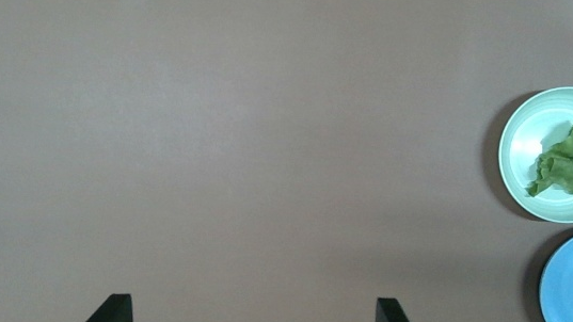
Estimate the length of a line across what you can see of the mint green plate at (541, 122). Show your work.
Actual size ≈ 19.7 cm
Edge pixels: (558, 87), (558, 222)
Size in the image = 222 - 87 = 135 px
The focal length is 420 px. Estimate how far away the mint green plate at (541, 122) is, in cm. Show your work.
Distance = focal length · actual size / size in the image = 420 · 19.7 / 135 = 61.3 cm
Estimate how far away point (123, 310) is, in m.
0.14
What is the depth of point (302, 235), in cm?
63.0
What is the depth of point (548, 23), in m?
0.62
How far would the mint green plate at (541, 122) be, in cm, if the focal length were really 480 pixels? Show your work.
Distance = focal length · actual size / size in the image = 480 · 19.7 / 135 = 70.0 cm
